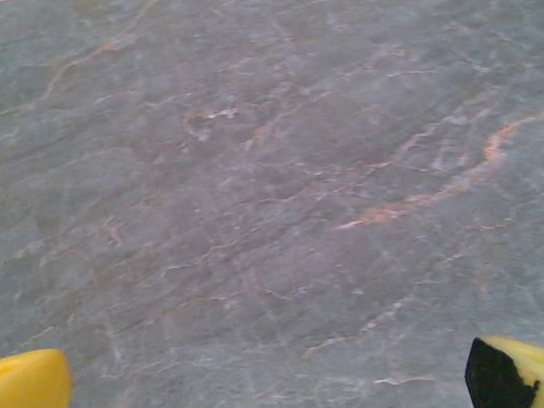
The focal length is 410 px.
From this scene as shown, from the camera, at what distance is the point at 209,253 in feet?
0.731

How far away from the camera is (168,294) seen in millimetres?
213

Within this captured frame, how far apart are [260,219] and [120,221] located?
8.7cm

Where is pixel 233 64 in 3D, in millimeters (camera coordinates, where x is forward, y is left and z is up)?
(305, 29, 105)

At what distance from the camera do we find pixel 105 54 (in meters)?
0.337

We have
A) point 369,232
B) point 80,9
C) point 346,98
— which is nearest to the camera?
point 369,232

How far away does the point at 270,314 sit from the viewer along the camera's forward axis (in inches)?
7.87

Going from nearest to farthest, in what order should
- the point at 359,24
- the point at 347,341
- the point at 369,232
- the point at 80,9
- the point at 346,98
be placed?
the point at 347,341 < the point at 369,232 < the point at 346,98 < the point at 359,24 < the point at 80,9

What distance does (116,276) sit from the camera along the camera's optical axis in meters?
0.223

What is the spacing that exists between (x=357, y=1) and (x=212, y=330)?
273 millimetres

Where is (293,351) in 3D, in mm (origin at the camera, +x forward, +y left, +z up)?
(189, -10, -70)

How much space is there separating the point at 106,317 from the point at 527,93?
27.8 cm

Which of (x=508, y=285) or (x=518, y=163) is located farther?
(x=518, y=163)

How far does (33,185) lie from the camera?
0.887 feet

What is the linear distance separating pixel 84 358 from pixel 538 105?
29.1cm

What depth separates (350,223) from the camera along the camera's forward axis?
0.220m

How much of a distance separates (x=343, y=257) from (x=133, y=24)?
286mm

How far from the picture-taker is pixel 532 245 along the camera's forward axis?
19.9 cm

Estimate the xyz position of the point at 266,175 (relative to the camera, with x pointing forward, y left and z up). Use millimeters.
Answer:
(245, 3, 17)

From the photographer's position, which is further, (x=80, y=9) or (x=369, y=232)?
(x=80, y=9)

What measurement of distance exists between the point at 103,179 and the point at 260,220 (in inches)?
4.46

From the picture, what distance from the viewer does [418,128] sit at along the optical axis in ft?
0.811

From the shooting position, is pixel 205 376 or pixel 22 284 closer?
pixel 205 376
